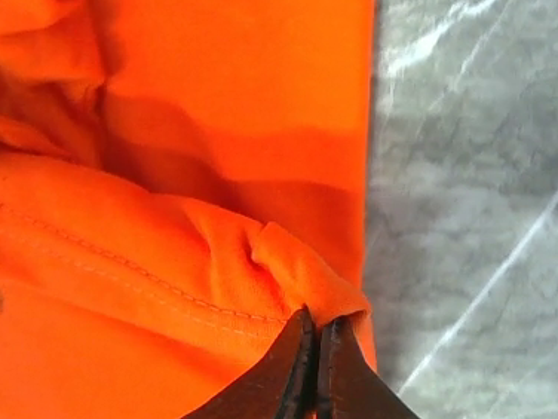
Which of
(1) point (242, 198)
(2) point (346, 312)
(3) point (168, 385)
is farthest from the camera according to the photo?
(3) point (168, 385)

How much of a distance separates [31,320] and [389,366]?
139mm

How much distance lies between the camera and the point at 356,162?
0.594ft

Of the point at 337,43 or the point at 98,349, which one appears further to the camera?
the point at 98,349

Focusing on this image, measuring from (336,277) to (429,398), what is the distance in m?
0.102

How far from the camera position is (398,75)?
170mm

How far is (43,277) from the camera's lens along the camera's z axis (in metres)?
0.178

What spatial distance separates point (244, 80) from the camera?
0.180 metres

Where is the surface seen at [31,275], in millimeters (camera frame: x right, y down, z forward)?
(-73, 20, 179)

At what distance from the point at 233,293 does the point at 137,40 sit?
0.083 m

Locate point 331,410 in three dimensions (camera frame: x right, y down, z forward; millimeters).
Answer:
(8, 29, 82)

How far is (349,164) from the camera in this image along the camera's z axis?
182 mm

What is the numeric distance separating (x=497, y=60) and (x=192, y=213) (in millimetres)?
96

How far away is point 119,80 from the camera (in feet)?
0.622

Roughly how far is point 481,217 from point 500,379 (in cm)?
6.8

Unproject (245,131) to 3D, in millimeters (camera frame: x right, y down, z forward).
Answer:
(-10, -24, 186)

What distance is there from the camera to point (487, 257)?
0.617 ft

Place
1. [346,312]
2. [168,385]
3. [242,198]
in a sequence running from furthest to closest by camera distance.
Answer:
[168,385] → [242,198] → [346,312]

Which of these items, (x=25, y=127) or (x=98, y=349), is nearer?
(x=25, y=127)

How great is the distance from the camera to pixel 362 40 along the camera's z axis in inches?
6.54

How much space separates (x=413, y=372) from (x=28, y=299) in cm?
14.7

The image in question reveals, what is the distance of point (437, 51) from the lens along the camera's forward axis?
165 mm

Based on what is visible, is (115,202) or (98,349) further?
(98,349)
